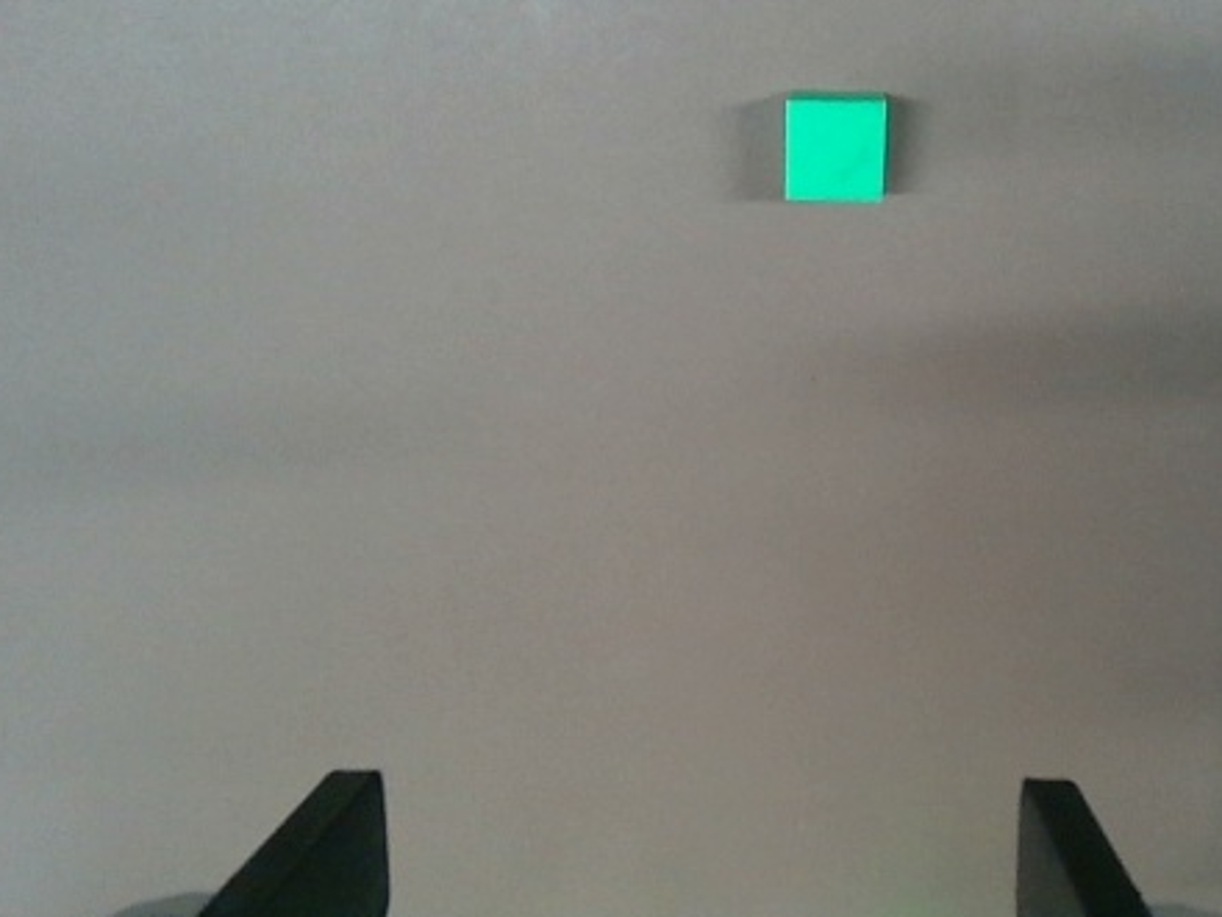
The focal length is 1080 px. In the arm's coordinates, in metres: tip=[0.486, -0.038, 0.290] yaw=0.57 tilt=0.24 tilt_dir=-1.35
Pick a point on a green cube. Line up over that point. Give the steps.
Green cube: pixel (840, 148)
Going straight down, the gripper lands at: (805, 365)
Error right in the picture ≈ 0.015 m
Error up in the picture ≈ 0.089 m
Picture right, in the arm's axes = (cos(yaw), sin(yaw)) = (cos(0.57), sin(0.57)) = (0.842, 0.540)
Picture up, in the arm's axes = (-sin(yaw), cos(yaw)) = (-0.540, 0.842)
Move = error right × picture right + error up × picture up = 0.015 × (0.842, 0.540) + 0.089 × (-0.540, 0.842) = (-0.035, 0.083) m
New position = tip + move = (0.486, -0.038) + (-0.035, 0.083) = (0.451, 0.045) m
Length of the move = √((-0.035)² + 0.083²) = 0.090 m
Lined up before moving (within 0.02 m)? 0.090 ≥ 0.02, so no
